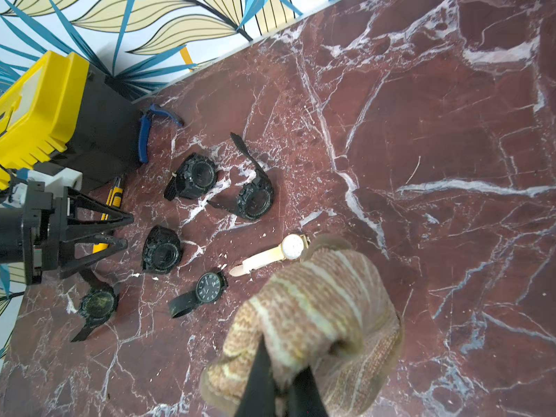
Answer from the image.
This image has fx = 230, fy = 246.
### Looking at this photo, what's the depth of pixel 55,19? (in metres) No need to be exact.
about 0.45 m

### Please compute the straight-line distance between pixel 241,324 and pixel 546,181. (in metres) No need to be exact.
about 0.30 m

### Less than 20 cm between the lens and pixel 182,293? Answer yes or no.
no

